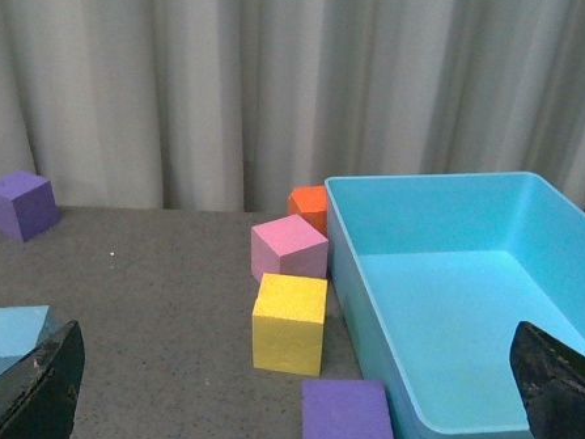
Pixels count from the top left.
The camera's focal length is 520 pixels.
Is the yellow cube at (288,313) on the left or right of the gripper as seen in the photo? right
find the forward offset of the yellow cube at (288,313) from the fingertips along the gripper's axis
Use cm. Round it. 26cm
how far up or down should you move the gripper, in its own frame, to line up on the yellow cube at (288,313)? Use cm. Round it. down 22cm
